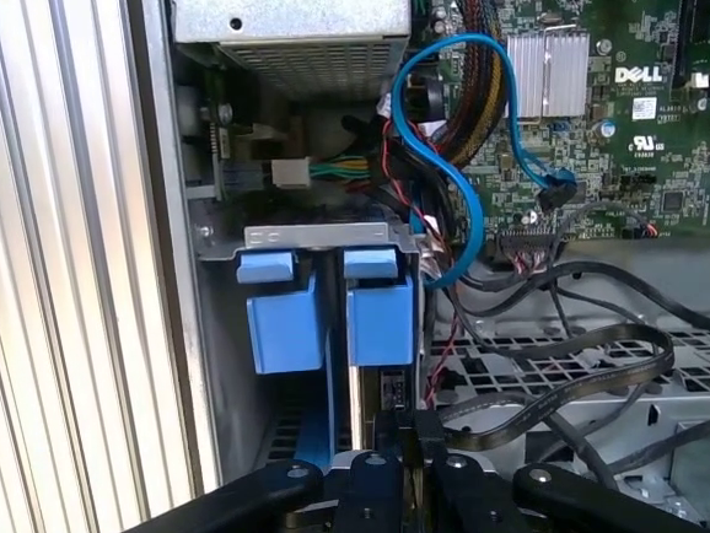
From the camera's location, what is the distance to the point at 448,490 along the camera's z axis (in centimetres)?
9.9

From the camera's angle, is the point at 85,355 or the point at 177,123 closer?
the point at 177,123

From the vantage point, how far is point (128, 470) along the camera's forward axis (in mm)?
351

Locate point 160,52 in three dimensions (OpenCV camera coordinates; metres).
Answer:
(-0.050, -0.055, 0.126)

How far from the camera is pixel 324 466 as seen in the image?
0.212m

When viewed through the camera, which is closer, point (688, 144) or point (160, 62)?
point (160, 62)

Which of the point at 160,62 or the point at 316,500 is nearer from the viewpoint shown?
the point at 316,500

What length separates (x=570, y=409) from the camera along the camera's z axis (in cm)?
22.4

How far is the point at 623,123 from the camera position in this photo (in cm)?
27.0

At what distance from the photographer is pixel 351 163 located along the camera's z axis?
0.717 feet

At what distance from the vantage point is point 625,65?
10.35 inches

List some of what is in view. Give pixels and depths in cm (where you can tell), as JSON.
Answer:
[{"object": "blue fittings", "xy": [377, 323], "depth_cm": 15.4}, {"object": "green board", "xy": [660, 125], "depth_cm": 27.0}, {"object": "blue wire", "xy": [474, 209]}]

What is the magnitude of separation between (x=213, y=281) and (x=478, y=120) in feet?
0.438

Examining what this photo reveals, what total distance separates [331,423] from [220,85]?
0.439 feet

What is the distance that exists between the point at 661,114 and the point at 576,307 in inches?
4.79

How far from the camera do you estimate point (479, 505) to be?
0.297ft

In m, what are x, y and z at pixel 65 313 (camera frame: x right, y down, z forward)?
(-0.193, 0.032, 0.325)

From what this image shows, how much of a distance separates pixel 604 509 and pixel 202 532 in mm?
75
